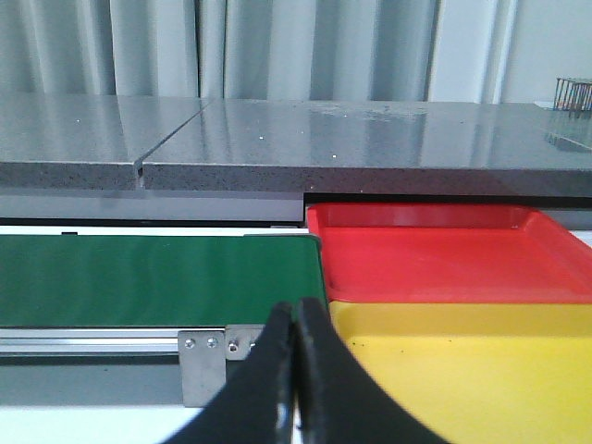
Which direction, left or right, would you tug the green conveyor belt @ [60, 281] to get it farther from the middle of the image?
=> left
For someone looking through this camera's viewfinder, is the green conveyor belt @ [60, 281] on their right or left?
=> left
